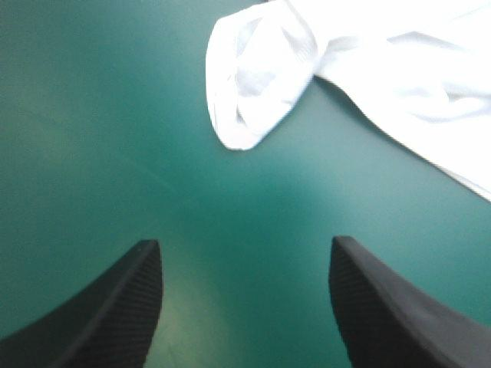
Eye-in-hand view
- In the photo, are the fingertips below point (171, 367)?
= no
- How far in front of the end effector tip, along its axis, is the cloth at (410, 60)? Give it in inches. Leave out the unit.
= 6.0
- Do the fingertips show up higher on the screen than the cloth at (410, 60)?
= no
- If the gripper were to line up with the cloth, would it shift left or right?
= right
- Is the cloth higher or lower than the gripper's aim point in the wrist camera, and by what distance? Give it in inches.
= 1.9 up
